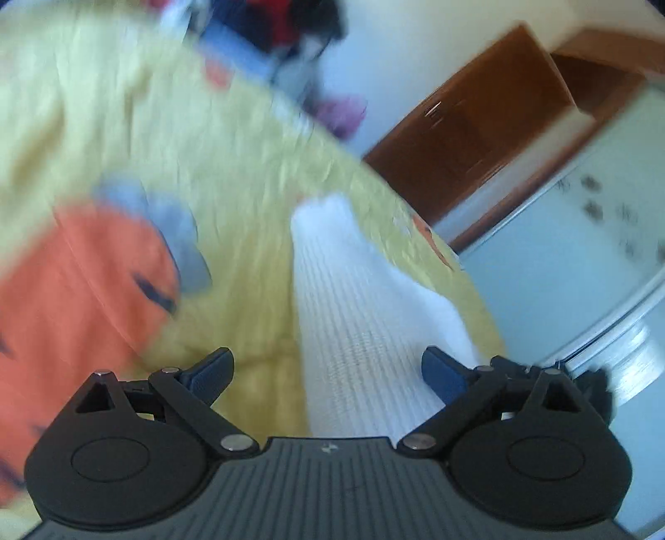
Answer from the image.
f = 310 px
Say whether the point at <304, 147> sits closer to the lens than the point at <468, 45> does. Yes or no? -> yes
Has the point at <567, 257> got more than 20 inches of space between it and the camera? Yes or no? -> yes
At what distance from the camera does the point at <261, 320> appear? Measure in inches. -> 7.1 inches
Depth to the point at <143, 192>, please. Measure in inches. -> 6.6 inches
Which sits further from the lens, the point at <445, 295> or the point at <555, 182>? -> the point at <555, 182>
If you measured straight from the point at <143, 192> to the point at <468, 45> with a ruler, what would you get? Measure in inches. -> 98.6 inches
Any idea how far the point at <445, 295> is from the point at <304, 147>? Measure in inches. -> 12.9 inches
